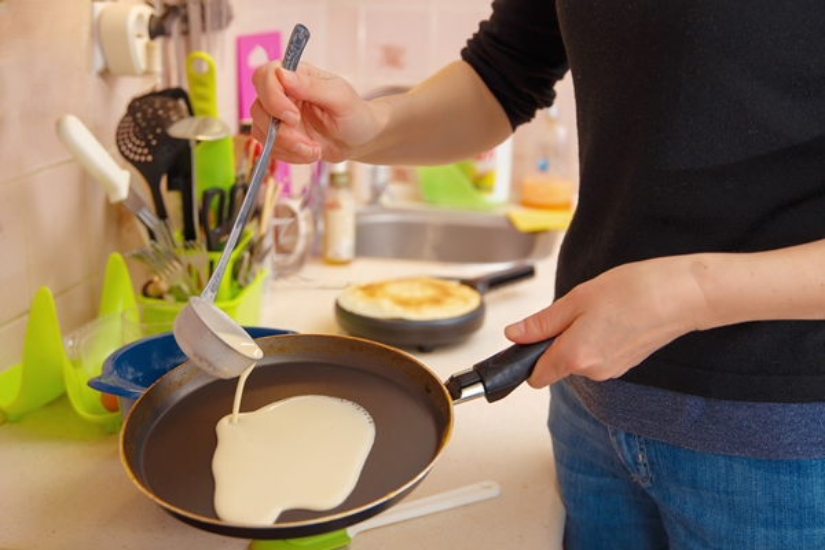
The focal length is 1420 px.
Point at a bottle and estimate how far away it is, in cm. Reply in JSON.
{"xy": [550, 169], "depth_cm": 212.1}
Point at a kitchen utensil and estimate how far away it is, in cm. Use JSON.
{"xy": [307, 371], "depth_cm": 124.1}
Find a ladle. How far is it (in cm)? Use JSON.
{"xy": [200, 310], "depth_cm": 112.2}
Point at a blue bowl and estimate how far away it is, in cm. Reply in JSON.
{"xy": [147, 365], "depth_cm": 129.1}
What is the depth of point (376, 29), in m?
2.135
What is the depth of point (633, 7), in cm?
111.8
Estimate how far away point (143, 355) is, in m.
1.289
